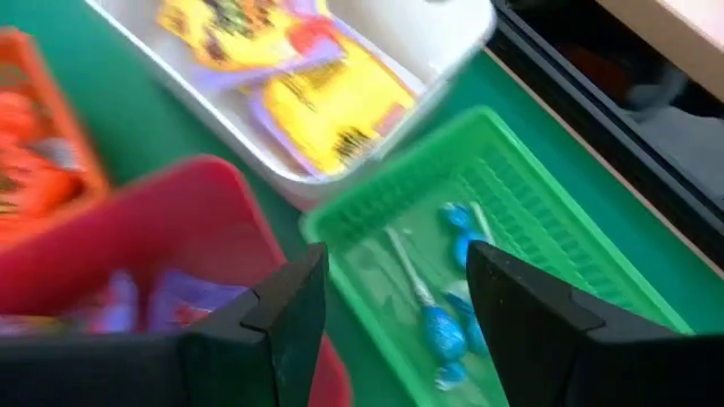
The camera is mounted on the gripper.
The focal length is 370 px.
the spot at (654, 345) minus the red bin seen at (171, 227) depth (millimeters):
-145
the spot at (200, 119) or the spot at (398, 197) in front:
spot at (398, 197)
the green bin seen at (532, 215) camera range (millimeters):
192
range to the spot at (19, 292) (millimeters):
169
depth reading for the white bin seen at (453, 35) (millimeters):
196
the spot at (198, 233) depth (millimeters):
208
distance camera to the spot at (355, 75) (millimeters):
216
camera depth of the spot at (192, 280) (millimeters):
199
